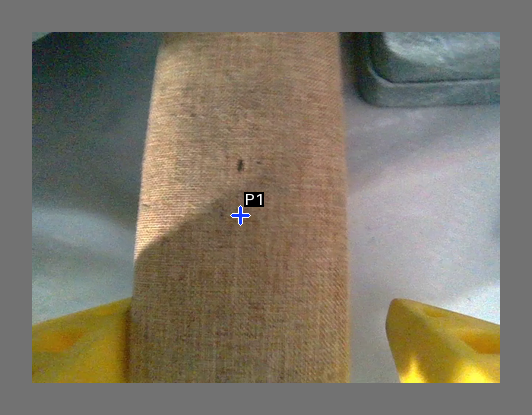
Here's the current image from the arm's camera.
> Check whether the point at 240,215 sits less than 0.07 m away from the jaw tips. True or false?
true
